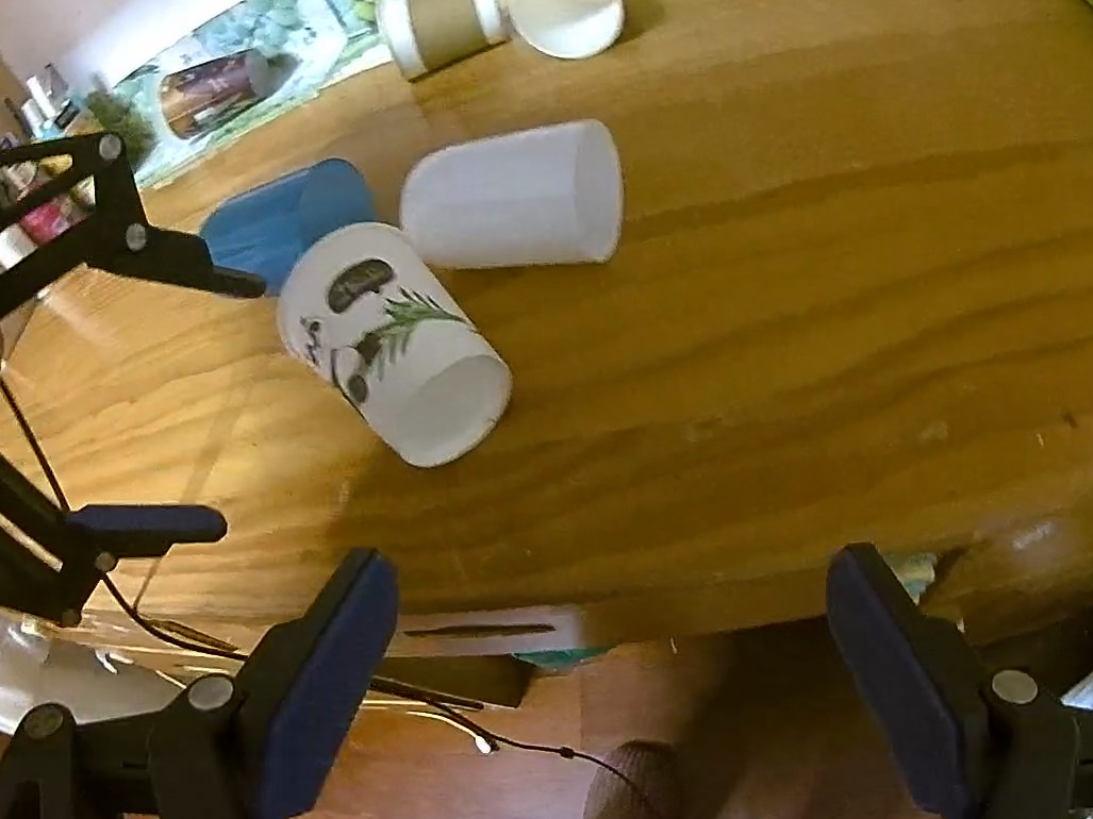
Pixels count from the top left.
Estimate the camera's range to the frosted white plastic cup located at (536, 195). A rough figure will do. about 254 millimetres
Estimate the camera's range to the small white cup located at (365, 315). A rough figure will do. about 226 millimetres
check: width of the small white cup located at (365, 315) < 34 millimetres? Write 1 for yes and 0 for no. 0
